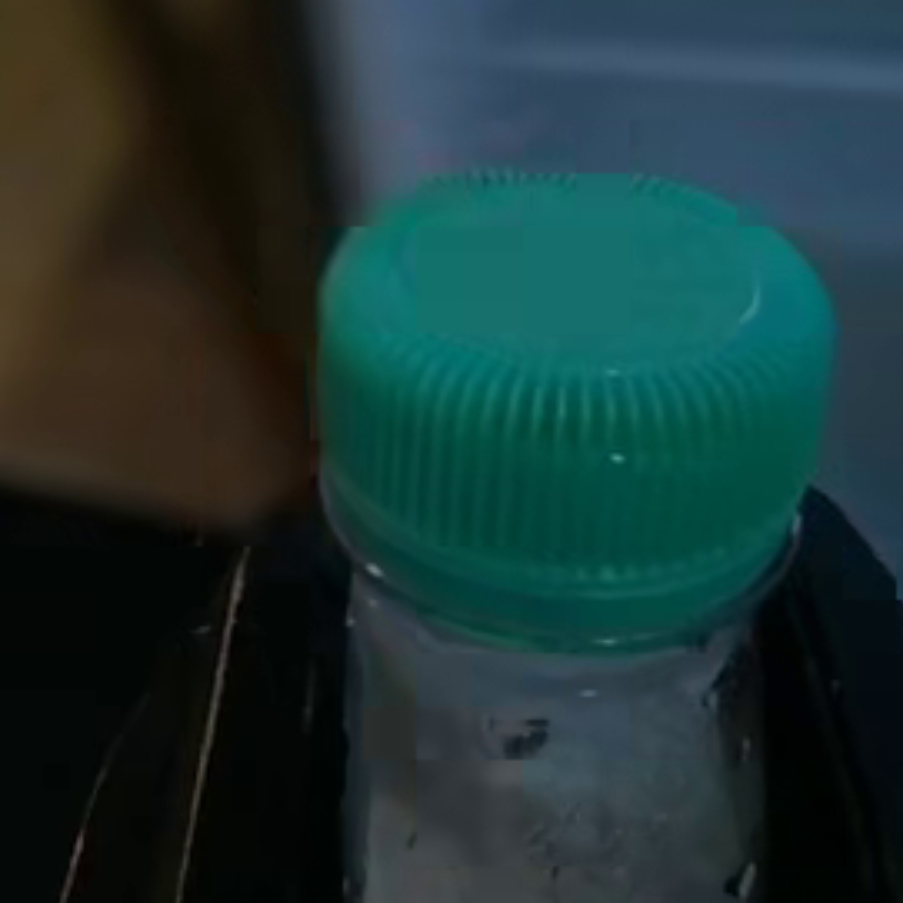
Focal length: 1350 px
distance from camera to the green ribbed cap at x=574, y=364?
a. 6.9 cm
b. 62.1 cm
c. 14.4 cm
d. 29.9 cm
a

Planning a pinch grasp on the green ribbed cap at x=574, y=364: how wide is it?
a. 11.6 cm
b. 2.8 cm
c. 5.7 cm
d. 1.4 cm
b

